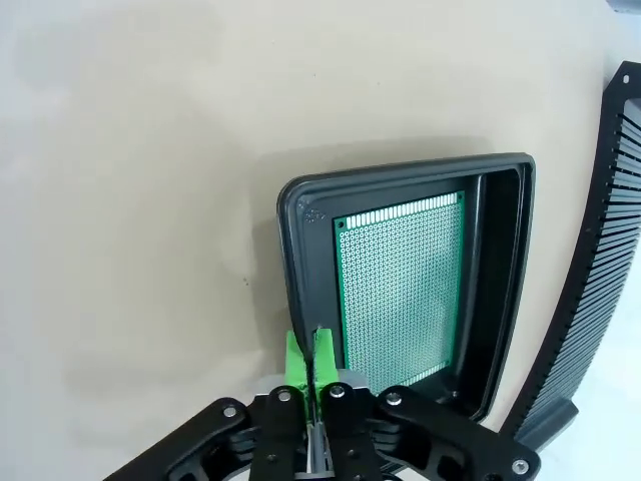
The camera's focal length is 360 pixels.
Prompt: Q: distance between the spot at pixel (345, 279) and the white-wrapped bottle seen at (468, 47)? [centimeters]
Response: not found

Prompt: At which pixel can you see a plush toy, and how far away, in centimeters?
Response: not in the image

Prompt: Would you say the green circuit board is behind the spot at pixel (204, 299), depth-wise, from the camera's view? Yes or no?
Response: yes

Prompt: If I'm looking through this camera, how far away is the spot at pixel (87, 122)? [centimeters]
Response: approx. 9.9 centimetres

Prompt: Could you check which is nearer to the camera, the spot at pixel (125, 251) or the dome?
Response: no dome visible

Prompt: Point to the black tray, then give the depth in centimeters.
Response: (301, 269), 11.7 centimetres

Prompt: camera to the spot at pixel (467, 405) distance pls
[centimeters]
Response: approx. 21.2 centimetres

